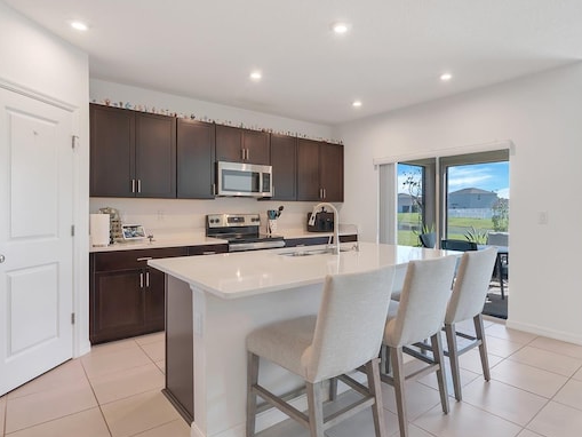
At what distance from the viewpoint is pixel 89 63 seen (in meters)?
3.39

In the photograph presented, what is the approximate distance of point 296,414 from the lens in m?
1.65

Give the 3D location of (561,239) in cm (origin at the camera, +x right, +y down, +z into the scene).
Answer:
(252, 20, 318)

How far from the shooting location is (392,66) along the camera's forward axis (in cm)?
326

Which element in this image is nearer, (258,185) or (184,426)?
(184,426)

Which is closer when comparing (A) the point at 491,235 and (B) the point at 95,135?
(B) the point at 95,135

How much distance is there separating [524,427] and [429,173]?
3.40 metres

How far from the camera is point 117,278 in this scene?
3407 mm

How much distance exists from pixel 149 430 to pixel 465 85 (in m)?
4.01

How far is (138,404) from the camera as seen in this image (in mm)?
2340

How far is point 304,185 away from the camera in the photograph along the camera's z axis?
5121 mm

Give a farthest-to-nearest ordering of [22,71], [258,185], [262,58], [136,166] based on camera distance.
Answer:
[258,185] → [136,166] → [262,58] → [22,71]

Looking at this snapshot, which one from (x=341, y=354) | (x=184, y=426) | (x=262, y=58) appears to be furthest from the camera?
(x=262, y=58)

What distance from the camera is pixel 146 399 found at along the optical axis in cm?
239

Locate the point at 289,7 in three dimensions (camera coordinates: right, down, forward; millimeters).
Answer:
(-2, -1376, 2358)

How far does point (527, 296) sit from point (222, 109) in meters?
4.06

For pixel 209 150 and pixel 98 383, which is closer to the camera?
pixel 98 383

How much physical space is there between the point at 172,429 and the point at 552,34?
12.1 feet

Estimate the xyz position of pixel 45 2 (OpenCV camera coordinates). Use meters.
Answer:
(-1.56, -1.38, 2.43)

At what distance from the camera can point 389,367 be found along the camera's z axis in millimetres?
2573

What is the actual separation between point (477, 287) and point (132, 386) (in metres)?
2.44

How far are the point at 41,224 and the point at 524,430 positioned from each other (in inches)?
134

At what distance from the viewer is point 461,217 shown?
485cm
